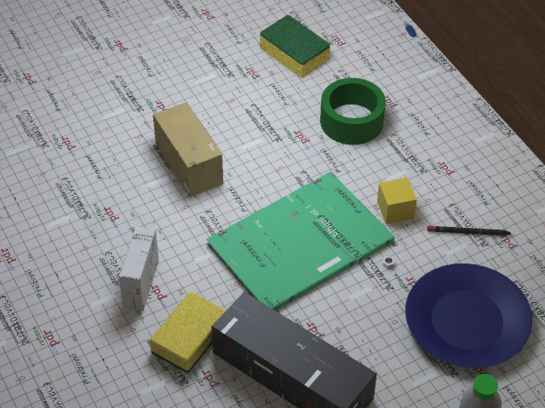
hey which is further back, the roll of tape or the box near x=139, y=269 roll of tape
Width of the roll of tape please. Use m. 0.10
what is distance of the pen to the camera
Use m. 1.88
